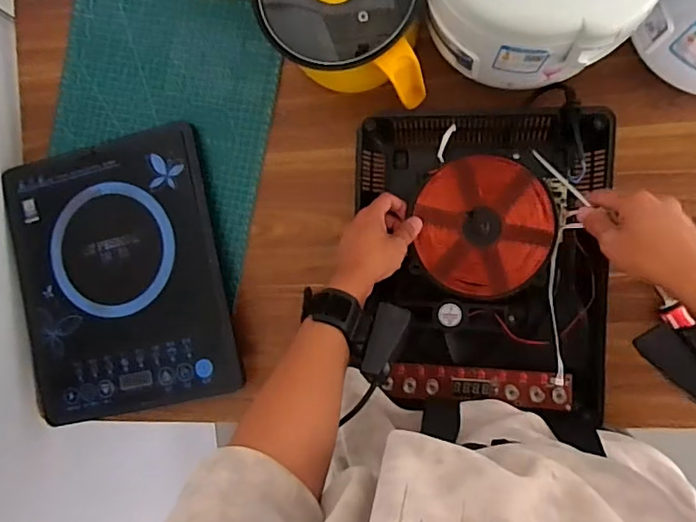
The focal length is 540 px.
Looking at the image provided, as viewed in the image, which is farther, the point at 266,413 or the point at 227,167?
the point at 227,167

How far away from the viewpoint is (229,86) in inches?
27.35

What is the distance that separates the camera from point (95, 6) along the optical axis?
2.337 ft

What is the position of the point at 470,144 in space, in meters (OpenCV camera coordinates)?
(0.143, -0.136, 0.635)

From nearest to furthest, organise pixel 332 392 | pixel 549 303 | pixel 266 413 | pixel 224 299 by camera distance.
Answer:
pixel 266 413 → pixel 332 392 → pixel 549 303 → pixel 224 299

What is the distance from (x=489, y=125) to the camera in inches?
24.38

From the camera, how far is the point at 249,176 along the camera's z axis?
0.694 meters

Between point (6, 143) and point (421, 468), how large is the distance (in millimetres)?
747

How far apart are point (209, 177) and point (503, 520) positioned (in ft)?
1.733

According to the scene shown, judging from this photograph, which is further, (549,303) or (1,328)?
(1,328)

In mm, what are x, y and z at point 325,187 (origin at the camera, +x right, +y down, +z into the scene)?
(-29, -93, 684)

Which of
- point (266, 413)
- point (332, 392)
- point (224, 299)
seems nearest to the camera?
point (266, 413)

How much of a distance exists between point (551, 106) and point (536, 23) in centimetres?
16.4

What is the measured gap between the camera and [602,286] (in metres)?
0.577

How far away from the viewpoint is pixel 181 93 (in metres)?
0.706

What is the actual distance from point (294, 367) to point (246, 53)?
43.7 centimetres

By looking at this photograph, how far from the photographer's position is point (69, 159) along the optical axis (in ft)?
2.383

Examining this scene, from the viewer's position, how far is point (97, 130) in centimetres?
72.7

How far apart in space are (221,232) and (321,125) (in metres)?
0.184

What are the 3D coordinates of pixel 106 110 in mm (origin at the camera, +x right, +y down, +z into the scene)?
(-322, -201, 725)

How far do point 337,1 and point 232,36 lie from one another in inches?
8.49

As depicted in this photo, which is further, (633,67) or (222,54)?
(222,54)

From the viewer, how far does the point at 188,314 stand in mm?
689
